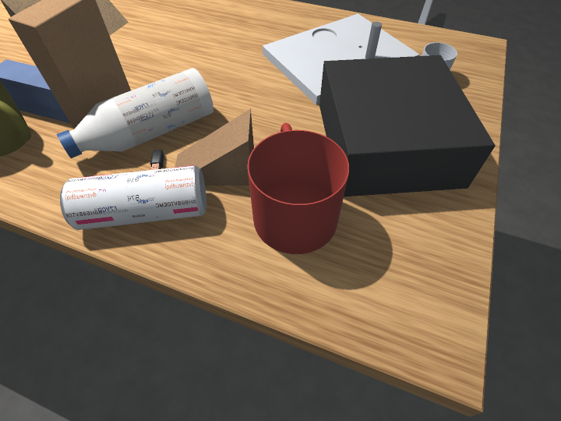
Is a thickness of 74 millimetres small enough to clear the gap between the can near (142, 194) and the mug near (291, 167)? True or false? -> False
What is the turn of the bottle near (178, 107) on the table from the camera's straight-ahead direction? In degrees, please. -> Roughly 56°
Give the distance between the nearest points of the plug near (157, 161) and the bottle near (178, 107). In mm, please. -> Roughly 16 millimetres
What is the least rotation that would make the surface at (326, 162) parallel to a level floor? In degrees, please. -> Roughly 90°
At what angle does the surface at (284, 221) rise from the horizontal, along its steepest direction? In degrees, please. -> Roughly 90°
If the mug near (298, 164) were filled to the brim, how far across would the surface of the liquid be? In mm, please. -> Roughly 89 millimetres
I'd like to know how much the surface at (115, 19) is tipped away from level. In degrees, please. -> Roughly 49°
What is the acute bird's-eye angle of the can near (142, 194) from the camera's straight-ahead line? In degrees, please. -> Roughly 82°
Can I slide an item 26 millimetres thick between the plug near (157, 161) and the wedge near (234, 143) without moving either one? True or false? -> False
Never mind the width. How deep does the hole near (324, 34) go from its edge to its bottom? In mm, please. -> Roughly 4 millimetres
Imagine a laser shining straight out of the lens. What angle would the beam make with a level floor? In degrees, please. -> Roughly 54°
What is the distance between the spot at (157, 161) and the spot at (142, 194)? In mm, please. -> Roughly 89 millimetres
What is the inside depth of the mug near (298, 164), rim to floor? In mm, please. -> Roughly 79 millimetres
